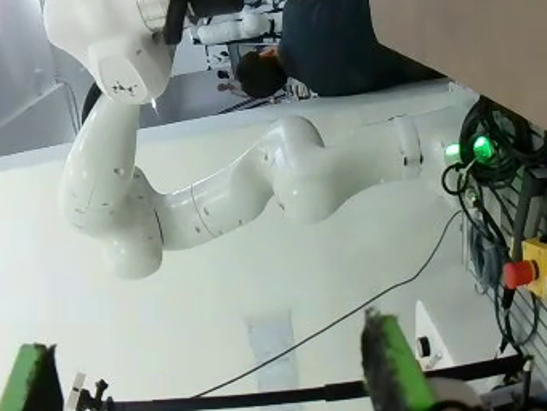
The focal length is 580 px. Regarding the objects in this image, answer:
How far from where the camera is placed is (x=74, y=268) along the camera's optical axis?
215.3 centimetres

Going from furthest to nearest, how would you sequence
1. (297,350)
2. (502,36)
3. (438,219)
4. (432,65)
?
(297,350)
(438,219)
(432,65)
(502,36)

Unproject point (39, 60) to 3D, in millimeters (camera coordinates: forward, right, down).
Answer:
(3843, -1689, -1052)

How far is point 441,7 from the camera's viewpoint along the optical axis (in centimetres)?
72.7

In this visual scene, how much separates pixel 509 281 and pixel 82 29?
0.652 m

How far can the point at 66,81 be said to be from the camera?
443.8cm

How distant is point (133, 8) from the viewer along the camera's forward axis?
579 millimetres

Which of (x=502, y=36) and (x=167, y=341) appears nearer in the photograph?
(x=502, y=36)

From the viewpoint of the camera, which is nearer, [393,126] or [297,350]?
[393,126]

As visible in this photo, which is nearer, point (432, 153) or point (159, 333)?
point (432, 153)

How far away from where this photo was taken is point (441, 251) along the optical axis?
7.024 ft

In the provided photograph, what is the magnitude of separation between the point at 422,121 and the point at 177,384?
69.34 inches

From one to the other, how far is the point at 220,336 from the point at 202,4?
1.847 meters

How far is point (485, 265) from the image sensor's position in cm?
109.2

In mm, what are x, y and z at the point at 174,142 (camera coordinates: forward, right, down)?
(1995, -348, -222)

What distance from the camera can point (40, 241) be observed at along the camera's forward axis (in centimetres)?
211.2

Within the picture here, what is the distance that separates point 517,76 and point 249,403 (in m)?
0.501

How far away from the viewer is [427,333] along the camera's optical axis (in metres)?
1.256

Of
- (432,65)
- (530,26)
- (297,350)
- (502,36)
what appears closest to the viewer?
(530,26)

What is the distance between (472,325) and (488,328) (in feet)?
0.121

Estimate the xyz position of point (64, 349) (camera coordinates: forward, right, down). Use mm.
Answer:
(2278, -872, 618)

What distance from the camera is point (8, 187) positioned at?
203.7 cm

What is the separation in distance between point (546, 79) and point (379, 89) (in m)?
1.786
